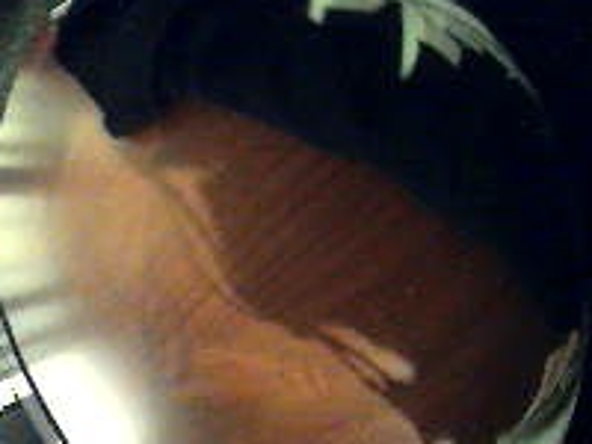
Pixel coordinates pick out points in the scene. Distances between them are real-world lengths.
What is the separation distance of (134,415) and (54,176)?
211 millimetres

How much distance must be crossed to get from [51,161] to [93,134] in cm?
7.2

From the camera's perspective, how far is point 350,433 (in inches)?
2.74

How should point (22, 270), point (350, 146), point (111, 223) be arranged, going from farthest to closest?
point (22, 270) → point (111, 223) → point (350, 146)

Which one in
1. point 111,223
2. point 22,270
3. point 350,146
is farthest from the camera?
point 22,270

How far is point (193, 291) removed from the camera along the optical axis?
0.276 feet

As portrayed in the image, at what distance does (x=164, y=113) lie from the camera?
89 mm

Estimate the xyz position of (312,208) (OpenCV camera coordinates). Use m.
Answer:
(0.005, -0.004, 0.079)

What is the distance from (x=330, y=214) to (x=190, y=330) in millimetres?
76

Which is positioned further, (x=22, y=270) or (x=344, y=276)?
(x=22, y=270)

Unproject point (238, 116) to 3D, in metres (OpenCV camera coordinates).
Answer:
(-0.018, -0.040, 0.083)

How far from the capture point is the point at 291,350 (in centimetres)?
7.7

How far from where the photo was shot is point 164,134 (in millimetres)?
89

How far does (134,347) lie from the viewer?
3.53 inches

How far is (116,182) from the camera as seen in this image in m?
0.10

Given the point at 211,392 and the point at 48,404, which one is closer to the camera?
the point at 211,392

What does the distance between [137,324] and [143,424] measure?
0.308 feet

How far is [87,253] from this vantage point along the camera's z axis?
0.326ft

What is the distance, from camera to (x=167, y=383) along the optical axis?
0.279 ft

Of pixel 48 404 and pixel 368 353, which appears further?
pixel 48 404

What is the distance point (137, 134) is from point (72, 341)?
19.0 centimetres

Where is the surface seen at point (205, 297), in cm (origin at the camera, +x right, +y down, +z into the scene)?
(-3.6, 3.1, 8.3)

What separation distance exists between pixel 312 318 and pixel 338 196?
1.64 inches
